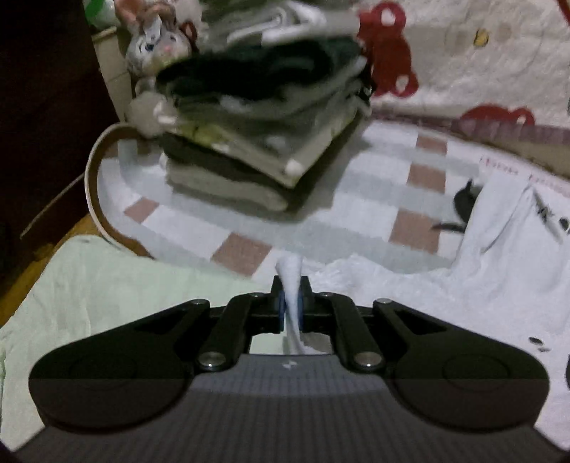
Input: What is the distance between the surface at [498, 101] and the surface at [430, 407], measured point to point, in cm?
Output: 65.3
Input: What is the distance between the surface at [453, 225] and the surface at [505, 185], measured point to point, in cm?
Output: 20.5
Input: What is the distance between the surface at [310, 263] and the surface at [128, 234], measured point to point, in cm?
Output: 32.2
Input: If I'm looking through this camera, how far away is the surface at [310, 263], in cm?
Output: 33.6
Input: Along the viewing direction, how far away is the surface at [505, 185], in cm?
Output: 39.0
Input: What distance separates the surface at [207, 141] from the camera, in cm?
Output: 35.6
